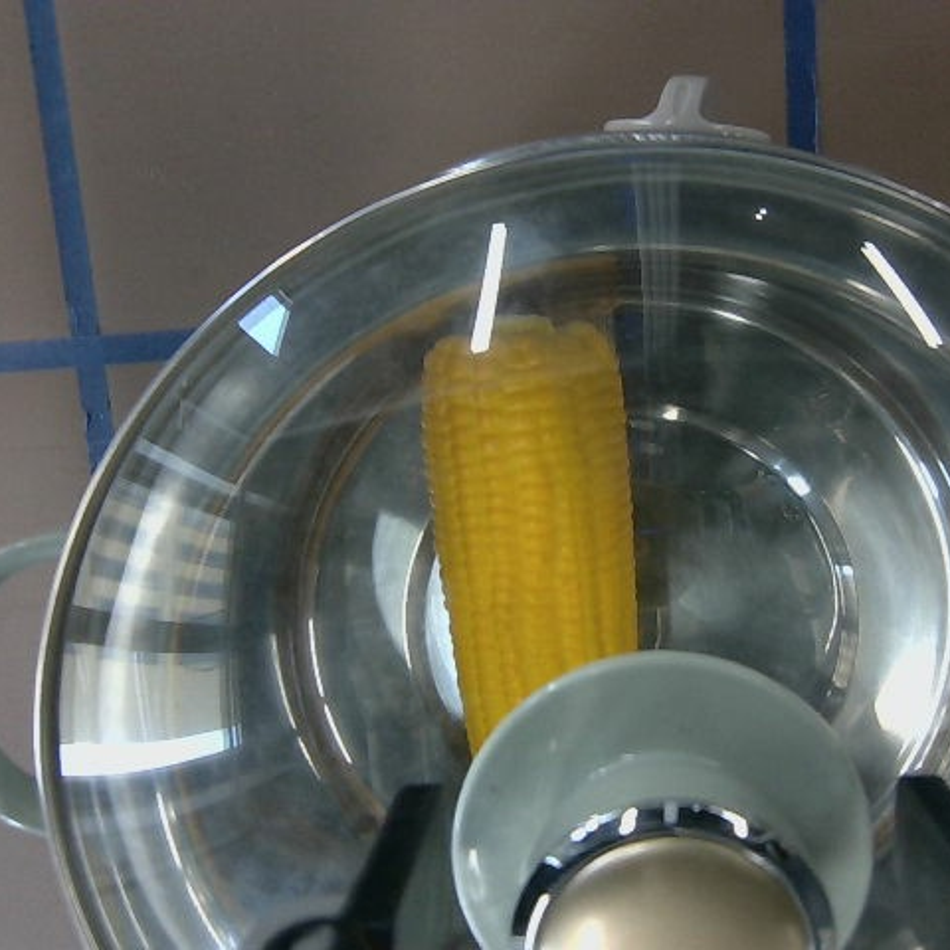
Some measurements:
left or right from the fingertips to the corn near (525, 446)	left
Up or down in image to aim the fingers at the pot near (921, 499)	up
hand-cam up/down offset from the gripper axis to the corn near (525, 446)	0.06 m up
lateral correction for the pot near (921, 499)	right
